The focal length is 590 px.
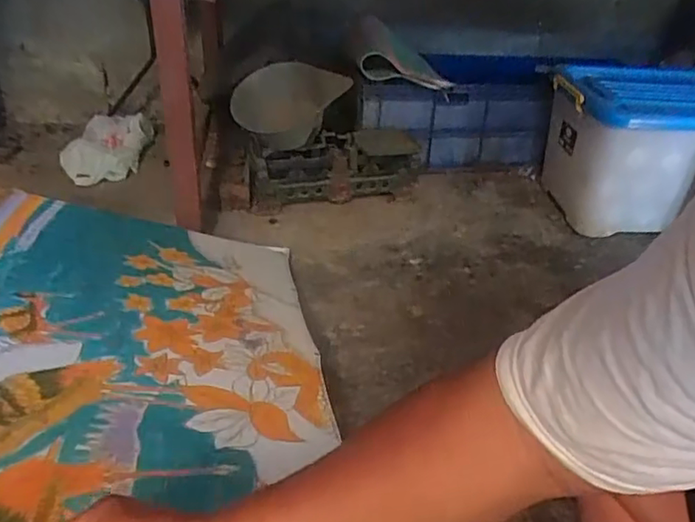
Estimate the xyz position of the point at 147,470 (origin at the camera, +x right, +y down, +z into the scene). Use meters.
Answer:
(-0.206, 0.217, 0.653)

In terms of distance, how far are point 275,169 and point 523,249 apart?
657 mm

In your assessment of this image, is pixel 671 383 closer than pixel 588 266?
Yes

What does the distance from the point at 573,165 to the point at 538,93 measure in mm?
288

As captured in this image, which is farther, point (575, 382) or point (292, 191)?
point (292, 191)

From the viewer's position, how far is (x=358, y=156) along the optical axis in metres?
1.550

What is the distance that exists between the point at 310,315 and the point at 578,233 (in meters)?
0.775

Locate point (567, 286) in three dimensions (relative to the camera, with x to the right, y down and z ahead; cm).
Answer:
(50.8, 5.6, 131.5)

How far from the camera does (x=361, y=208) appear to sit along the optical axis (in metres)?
1.574

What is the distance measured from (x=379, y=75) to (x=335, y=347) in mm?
787

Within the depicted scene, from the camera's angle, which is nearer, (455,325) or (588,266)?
(455,325)

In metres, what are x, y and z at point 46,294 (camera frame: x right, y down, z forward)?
(-0.431, 0.045, 0.899)

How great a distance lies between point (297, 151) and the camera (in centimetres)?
149.0

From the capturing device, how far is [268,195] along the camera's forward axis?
1.525 m

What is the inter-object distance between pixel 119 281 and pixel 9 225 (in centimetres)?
21.9

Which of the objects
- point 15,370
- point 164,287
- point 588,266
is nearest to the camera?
point 15,370

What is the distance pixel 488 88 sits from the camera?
1616mm

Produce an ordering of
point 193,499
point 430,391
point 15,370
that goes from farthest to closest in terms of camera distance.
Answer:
1. point 15,370
2. point 193,499
3. point 430,391

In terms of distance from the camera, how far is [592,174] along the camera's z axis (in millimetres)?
1396

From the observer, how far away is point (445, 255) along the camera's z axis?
141.3 centimetres

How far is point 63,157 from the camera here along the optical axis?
158.7cm

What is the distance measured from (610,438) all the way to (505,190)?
1.394 m

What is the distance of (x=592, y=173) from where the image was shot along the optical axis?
1393 millimetres
